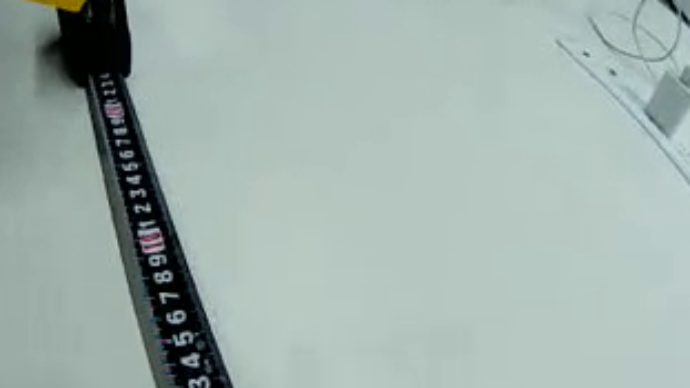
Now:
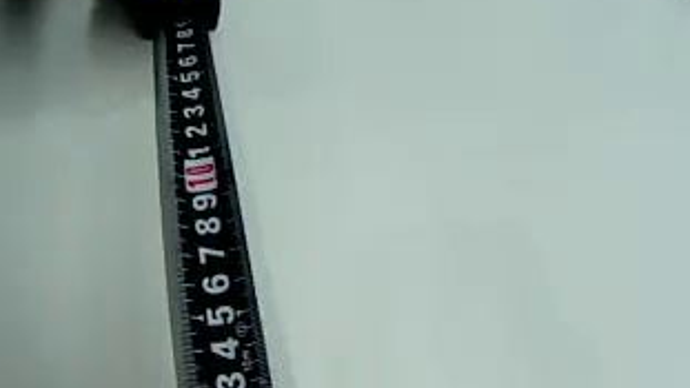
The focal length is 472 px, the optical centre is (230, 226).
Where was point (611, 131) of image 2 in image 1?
[432, 105]
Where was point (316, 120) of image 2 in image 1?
[203, 128]
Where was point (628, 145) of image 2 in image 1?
[449, 111]
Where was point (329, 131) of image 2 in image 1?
[213, 133]
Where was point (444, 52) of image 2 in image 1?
[294, 72]
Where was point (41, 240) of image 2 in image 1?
[22, 224]
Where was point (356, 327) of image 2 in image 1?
[244, 244]
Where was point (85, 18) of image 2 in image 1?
[31, 76]
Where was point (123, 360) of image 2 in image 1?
[90, 287]
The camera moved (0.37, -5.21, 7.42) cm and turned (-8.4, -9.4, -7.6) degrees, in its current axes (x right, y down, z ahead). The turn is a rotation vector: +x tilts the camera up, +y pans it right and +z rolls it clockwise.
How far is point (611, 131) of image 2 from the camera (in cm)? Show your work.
Match in image 1: (432, 105)
Lens distortion: too large to triangulate
Estimated depth: about 17.2 cm
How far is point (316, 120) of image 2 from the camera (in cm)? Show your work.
Match in image 1: (203, 128)
Lens distortion: small
Corrected for the turn = (203, 128) rotated by (8.4, 9.4, 7.6) degrees = (300, 55)
Disparity in y = 55 - 120 = -65 px
Pixels from centre = 55 - 226 = -171 px
Depth = (focal length * move down - pixels from centre * move ahead) / disparity = (472 * (-5.21) - (-171) * 7.42) / (-65) = (-2459.12 - (-1268.82)) / (-65) = -1190.3 / (-65) = 18.3 cm
